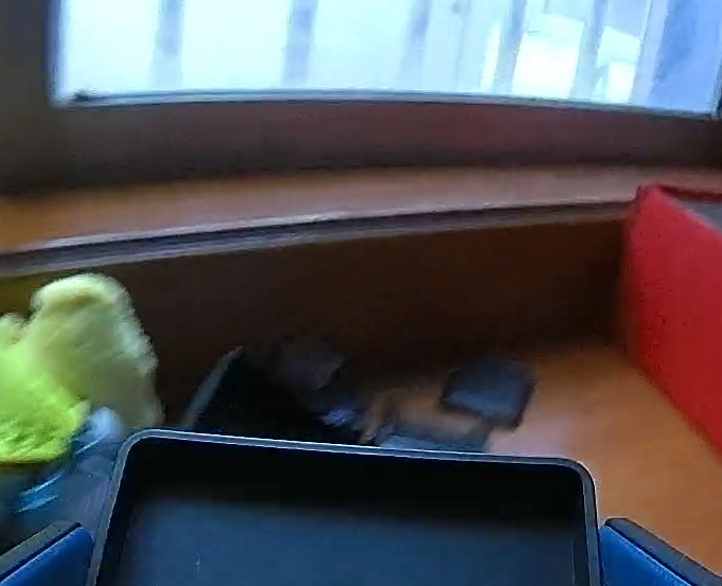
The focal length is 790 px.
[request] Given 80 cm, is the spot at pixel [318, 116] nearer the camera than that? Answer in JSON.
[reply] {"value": true}
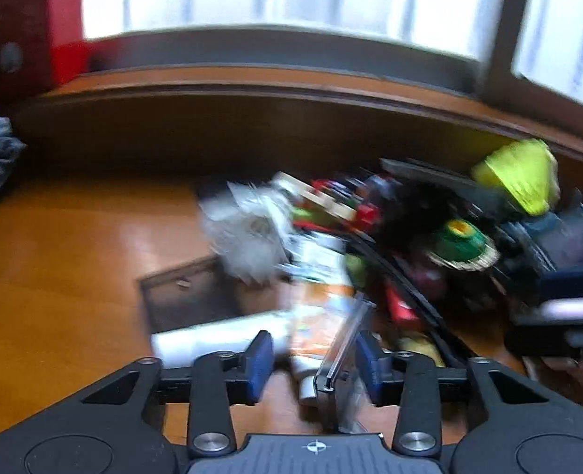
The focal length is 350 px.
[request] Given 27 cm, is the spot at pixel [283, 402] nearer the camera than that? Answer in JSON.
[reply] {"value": true}
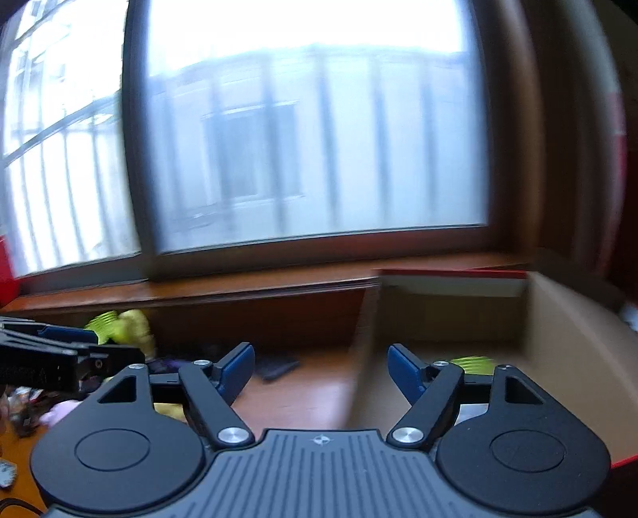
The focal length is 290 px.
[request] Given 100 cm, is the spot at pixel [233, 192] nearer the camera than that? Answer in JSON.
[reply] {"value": true}
